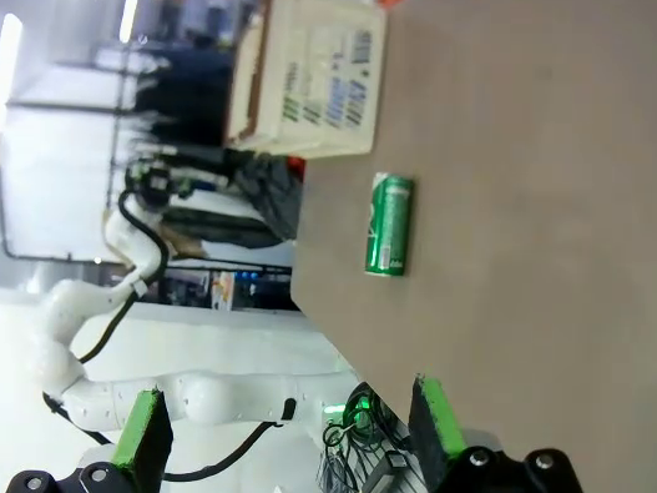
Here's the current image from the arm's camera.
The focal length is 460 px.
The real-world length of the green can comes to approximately 131 mm.
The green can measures 53 mm across.
